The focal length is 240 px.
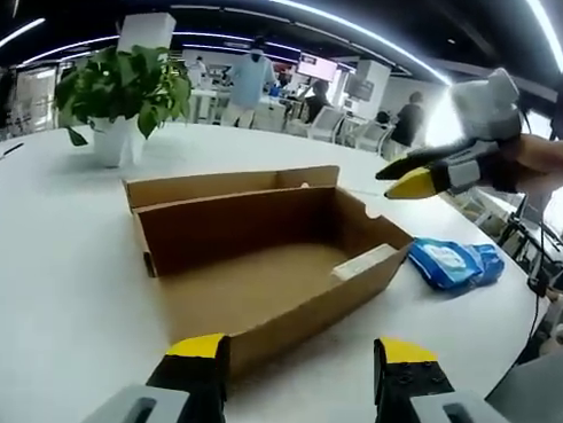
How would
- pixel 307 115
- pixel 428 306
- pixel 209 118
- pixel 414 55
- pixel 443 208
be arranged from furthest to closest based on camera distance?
pixel 414 55, pixel 209 118, pixel 307 115, pixel 443 208, pixel 428 306

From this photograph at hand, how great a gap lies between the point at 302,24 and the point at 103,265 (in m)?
5.397

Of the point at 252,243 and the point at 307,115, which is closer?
the point at 252,243

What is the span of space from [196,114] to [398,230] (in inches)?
129.75

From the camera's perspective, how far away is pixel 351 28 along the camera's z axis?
3325 mm

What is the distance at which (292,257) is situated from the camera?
0.340 metres

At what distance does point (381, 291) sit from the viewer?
1.004 ft

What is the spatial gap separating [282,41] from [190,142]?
580.9 centimetres

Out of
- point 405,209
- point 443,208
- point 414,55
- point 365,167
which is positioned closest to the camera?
point 405,209

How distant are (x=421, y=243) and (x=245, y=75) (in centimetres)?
264.1

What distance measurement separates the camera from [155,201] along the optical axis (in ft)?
1.154

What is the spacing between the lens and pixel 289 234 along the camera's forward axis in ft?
1.198

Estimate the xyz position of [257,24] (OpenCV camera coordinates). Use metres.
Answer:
(-0.639, -4.162, 4.183)

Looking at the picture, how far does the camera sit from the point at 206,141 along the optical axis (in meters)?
0.780

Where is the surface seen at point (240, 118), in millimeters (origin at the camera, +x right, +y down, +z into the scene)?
(-508, -1114, 2733)

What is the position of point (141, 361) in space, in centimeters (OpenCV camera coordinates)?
(-13.1, 13.1, 16.1)

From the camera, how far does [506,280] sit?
0.405 m

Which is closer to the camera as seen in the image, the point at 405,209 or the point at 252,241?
the point at 252,241

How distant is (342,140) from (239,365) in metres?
3.547

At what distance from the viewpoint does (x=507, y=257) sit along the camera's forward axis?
53.3 cm

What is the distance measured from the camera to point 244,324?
0.740ft

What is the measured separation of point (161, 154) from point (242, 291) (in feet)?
1.676
